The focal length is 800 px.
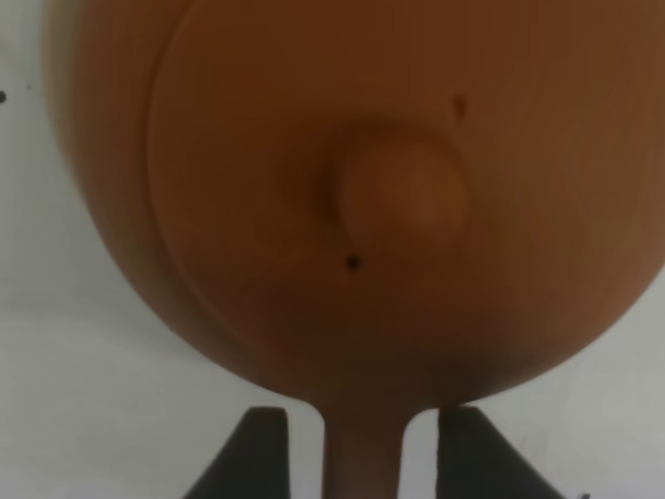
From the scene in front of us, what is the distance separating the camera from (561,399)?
19.1cm

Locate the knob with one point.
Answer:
(404, 191)

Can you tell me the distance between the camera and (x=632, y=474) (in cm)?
20.0

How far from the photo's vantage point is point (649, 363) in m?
0.187

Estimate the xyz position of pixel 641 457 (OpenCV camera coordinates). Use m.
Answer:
(0.075, 0.050, 0.198)

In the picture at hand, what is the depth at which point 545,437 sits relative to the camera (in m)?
0.196

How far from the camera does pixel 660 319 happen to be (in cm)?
18.2

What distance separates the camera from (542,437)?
0.642ft

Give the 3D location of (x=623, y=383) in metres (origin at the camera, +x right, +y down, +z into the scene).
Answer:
(0.067, 0.031, 0.189)

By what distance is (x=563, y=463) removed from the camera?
199mm

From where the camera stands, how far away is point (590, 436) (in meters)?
0.196
